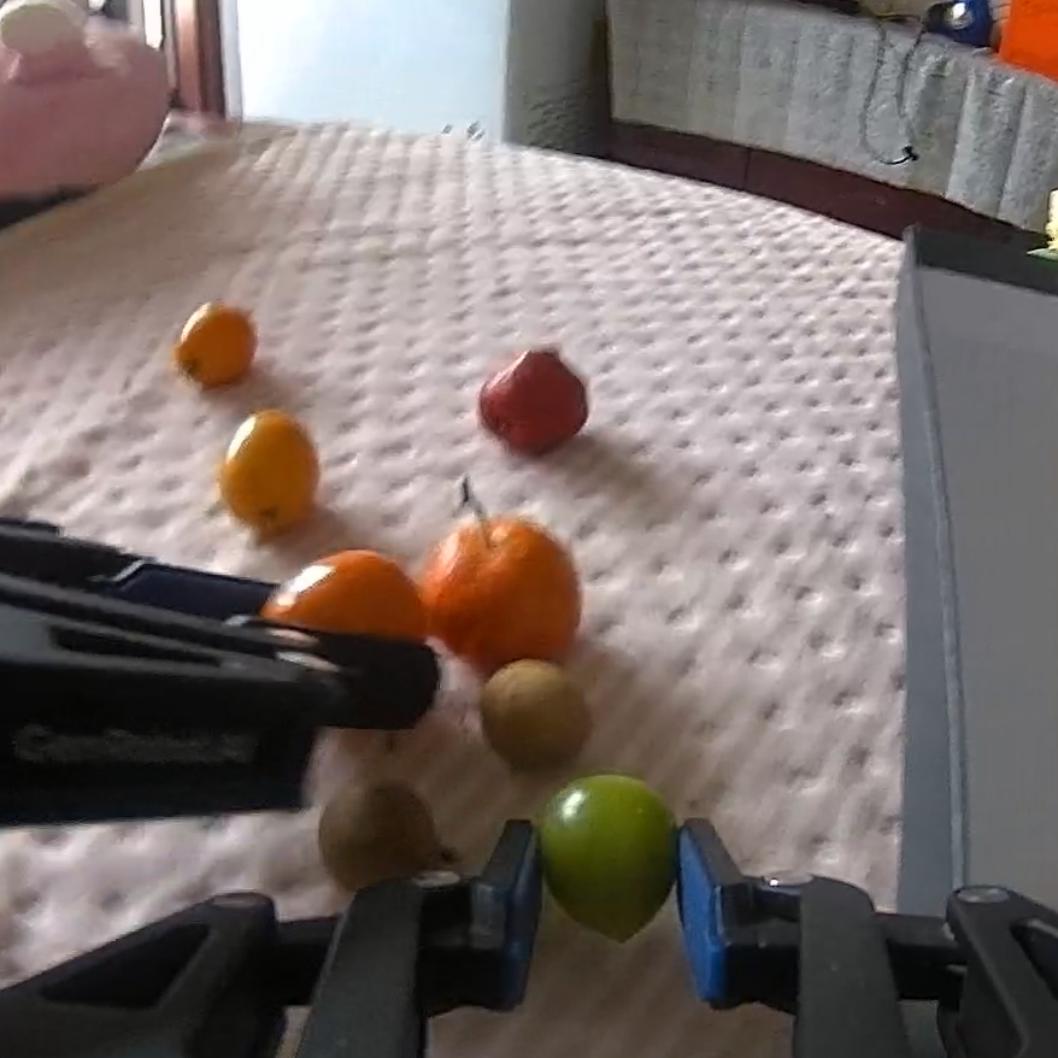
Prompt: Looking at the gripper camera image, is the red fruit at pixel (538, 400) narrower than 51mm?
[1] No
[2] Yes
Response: 2

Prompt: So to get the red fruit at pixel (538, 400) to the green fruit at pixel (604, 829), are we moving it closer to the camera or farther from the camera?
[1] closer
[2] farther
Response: 1

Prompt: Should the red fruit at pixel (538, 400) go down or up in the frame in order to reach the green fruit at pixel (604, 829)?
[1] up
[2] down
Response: 2

